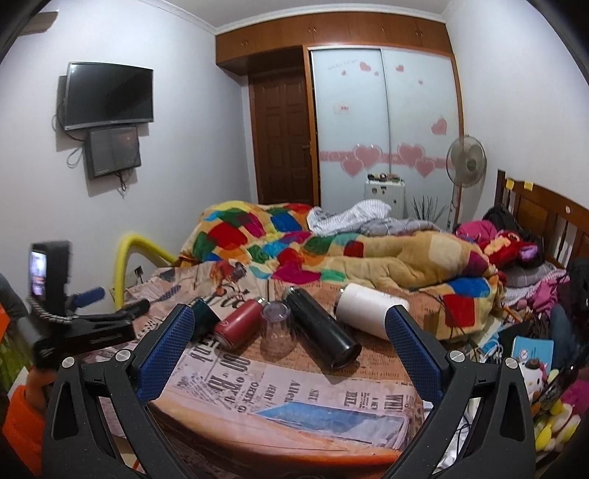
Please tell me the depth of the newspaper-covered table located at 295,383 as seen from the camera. 33.1 centimeters
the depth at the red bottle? 40.1 centimeters
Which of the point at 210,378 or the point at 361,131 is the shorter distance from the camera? The point at 210,378
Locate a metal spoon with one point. Not visible
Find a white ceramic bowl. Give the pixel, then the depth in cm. Not found
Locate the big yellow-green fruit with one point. Not in frame
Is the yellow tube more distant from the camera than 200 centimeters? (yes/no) No
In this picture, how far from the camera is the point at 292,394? 31.3 centimeters
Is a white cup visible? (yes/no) Yes
